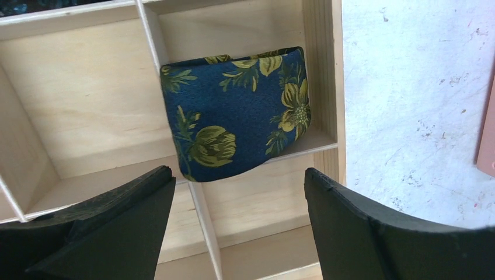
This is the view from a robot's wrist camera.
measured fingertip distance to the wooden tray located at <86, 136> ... 13 cm.
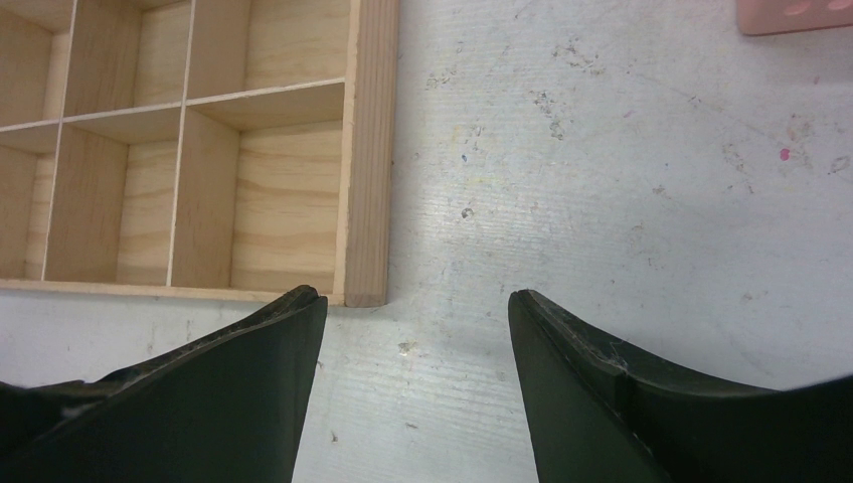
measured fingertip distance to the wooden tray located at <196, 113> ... 20 cm.
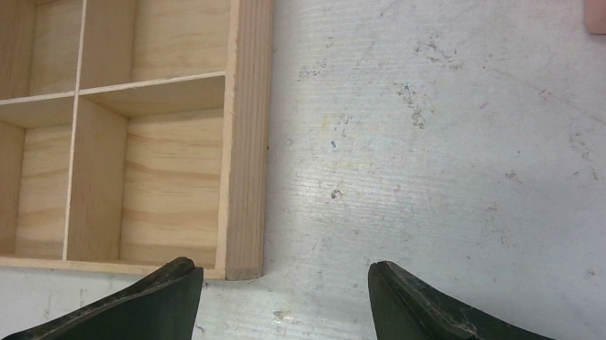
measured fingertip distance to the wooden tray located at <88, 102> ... 19 cm.
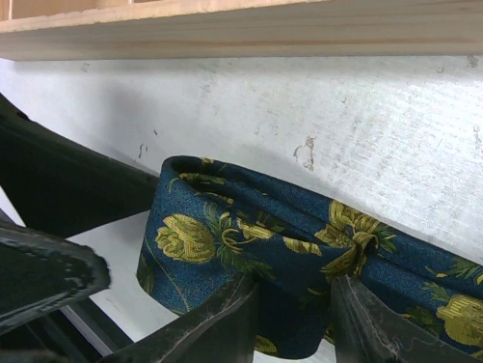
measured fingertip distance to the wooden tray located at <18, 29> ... 21 cm.
